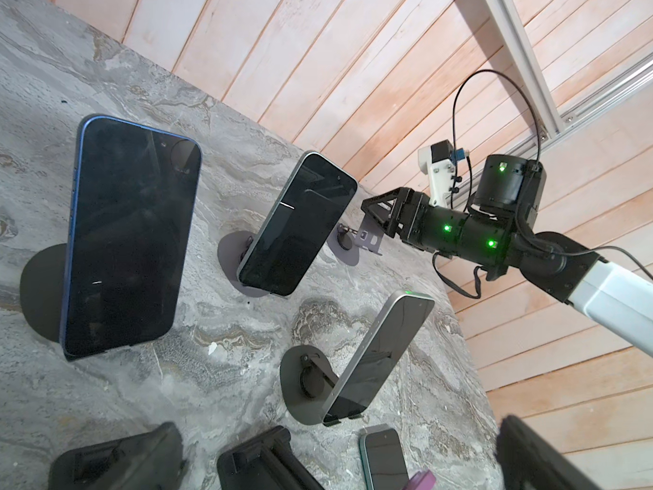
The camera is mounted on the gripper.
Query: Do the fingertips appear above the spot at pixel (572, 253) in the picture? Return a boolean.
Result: False.
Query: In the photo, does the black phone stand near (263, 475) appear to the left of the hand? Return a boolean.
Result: true
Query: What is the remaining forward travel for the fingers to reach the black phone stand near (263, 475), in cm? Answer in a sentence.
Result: The fingertips would come level with the black phone stand near (263, 475) after a forward move of 9.3 centimetres.
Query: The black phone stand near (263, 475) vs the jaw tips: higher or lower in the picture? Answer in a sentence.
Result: In the picture, the black phone stand near (263, 475) appears lower than the jaw tips.
